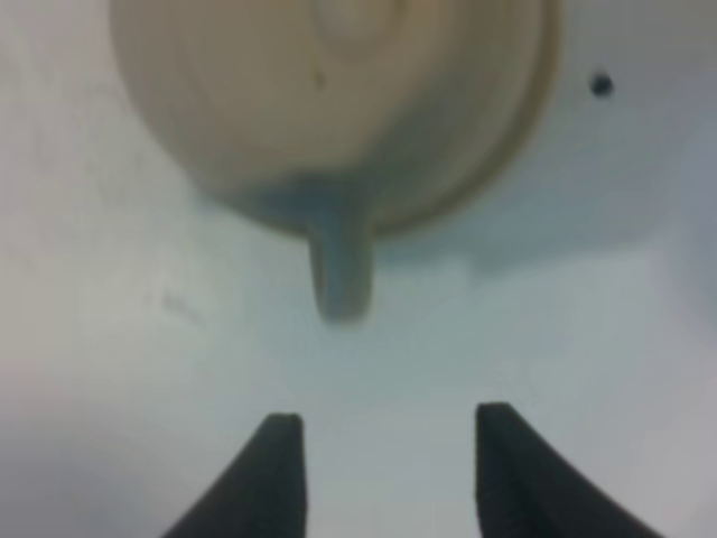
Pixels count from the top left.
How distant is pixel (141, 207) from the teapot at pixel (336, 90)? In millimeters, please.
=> 70 mm.
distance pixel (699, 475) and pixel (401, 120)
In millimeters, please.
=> 161 mm.
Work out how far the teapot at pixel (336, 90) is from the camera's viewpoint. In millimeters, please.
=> 200 mm.
